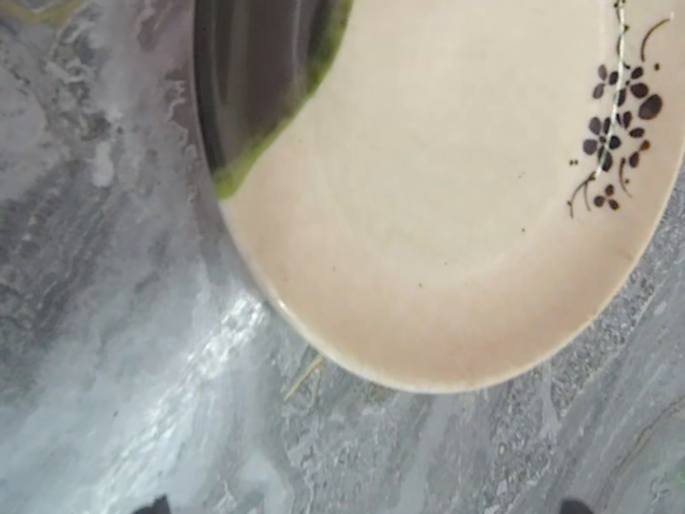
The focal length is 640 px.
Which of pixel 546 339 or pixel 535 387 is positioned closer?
pixel 546 339

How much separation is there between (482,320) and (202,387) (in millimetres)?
72

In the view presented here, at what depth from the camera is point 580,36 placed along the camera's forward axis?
17.3 cm

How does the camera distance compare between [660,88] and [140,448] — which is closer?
[140,448]

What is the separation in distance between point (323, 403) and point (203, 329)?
38mm

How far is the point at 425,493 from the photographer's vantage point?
187 mm

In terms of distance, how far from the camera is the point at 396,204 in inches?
6.06

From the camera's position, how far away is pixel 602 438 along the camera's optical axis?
0.749 feet

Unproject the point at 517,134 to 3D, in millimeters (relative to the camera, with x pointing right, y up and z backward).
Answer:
(48, 32, -169)

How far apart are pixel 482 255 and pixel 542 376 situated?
0.176 feet

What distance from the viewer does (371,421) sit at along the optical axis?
171 mm

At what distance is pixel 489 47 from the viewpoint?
158mm

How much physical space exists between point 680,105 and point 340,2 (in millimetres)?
113

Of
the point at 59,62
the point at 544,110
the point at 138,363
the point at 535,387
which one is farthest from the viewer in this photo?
the point at 535,387

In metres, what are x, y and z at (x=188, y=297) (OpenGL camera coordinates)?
(-0.032, -0.007, -0.136)

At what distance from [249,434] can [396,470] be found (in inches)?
1.87

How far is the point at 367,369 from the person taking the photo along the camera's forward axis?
0.463ft

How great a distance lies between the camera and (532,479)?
212 mm

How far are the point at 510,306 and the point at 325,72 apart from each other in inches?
3.12

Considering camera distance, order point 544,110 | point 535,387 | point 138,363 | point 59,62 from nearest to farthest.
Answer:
point 59,62 → point 138,363 → point 544,110 → point 535,387

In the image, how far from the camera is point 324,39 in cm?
13.2

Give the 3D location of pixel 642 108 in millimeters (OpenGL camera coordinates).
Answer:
(90, 42, -184)

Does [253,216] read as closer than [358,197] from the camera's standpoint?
Yes
